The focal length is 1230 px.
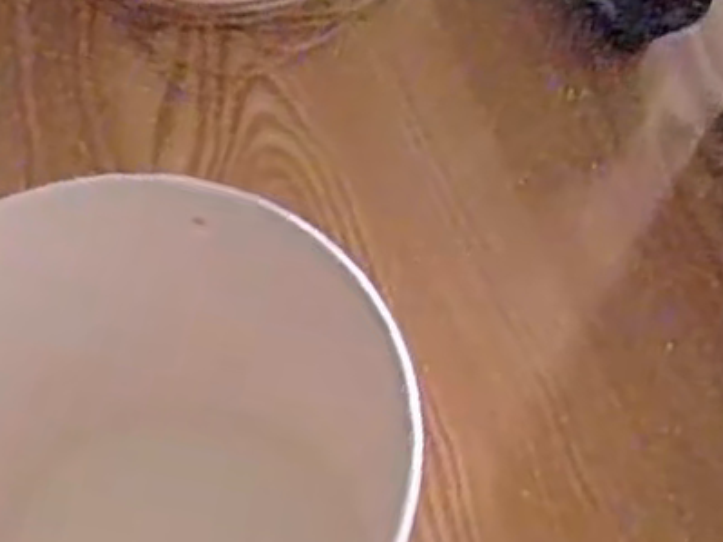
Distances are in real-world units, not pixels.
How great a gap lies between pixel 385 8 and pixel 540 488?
0.23 metres

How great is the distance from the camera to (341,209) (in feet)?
1.65

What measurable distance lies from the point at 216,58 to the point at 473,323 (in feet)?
0.55

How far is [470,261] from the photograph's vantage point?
0.50 m

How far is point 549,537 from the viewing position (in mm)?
438

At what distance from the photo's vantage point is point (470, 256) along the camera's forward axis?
1.637ft

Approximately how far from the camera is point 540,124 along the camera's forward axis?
1.730ft

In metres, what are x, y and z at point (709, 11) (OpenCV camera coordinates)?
(0.152, -0.113, 0.527)

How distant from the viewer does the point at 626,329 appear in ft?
1.57

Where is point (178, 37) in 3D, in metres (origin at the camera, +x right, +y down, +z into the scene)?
(-0.082, -0.104, 0.549)

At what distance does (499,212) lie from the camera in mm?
509

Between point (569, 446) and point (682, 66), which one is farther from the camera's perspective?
point (682, 66)

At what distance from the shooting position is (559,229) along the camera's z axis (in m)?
0.50

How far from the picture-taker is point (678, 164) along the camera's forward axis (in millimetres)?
509

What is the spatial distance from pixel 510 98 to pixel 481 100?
13 millimetres

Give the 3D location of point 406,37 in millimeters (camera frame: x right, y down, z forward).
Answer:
(20, -105, 548)

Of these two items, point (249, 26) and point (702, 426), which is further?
point (249, 26)

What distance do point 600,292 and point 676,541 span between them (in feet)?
0.33

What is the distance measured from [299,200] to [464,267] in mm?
72

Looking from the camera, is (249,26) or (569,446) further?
(249,26)

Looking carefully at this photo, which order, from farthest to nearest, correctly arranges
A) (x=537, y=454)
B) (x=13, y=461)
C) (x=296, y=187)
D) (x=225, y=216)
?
1. (x=296, y=187)
2. (x=537, y=454)
3. (x=13, y=461)
4. (x=225, y=216)

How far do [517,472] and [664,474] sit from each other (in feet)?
0.17

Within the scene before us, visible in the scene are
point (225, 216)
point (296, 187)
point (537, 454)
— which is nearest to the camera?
point (225, 216)
